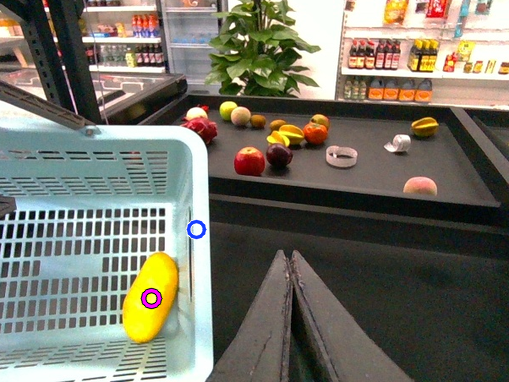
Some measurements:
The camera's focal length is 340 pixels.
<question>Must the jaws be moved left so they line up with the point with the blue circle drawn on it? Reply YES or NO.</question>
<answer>YES</answer>
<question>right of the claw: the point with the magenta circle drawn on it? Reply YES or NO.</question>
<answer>NO</answer>
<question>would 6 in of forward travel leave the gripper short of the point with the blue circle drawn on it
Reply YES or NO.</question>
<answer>YES</answer>
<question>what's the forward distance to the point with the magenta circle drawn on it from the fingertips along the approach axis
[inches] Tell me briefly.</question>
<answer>Approx. 9.4 in.</answer>
